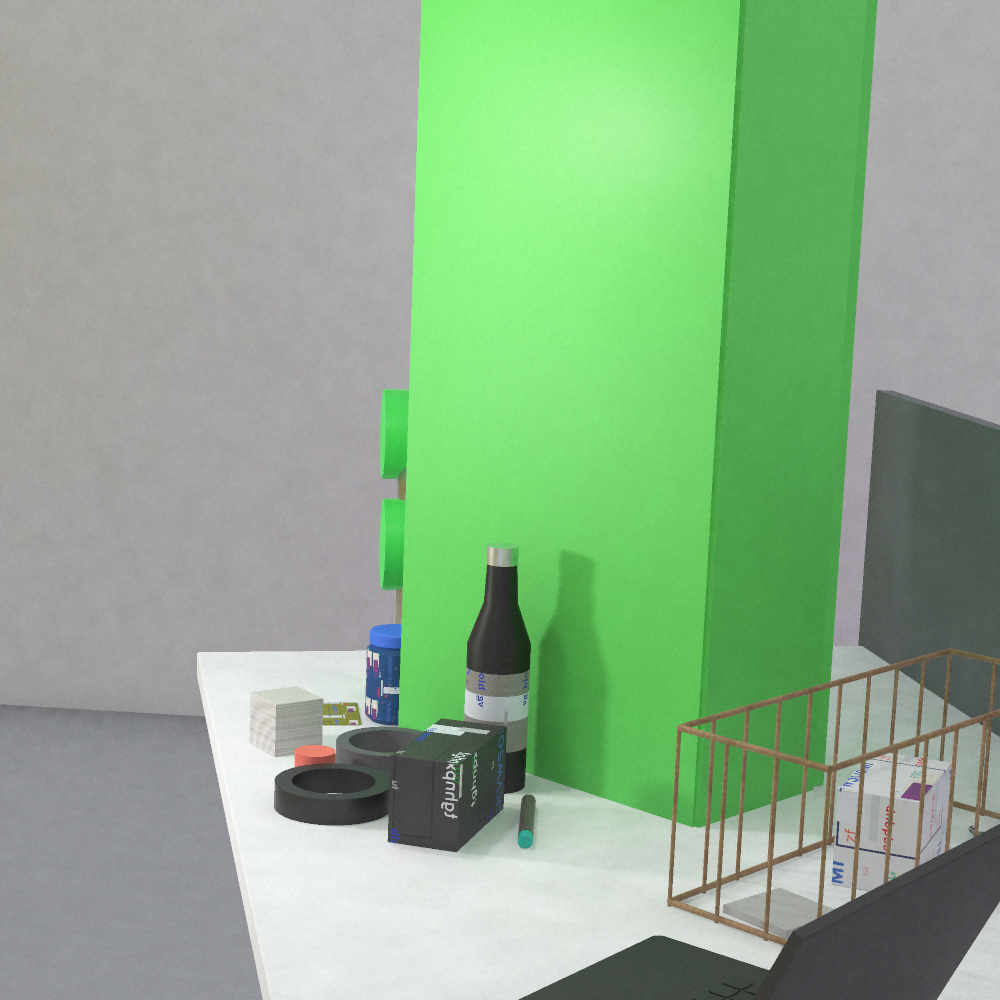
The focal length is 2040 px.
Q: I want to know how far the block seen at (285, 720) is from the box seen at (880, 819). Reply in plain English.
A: The actual distance between the block seen at (285, 720) and the box seen at (880, 819) is close to 0.61 m.
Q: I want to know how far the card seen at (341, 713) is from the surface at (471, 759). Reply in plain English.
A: The actual distance between the card seen at (341, 713) and the surface at (471, 759) is close to 0.42 m.
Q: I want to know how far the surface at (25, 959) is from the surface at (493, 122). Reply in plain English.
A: The actual distance between the surface at (25, 959) and the surface at (493, 122) is close to 2.38 m.
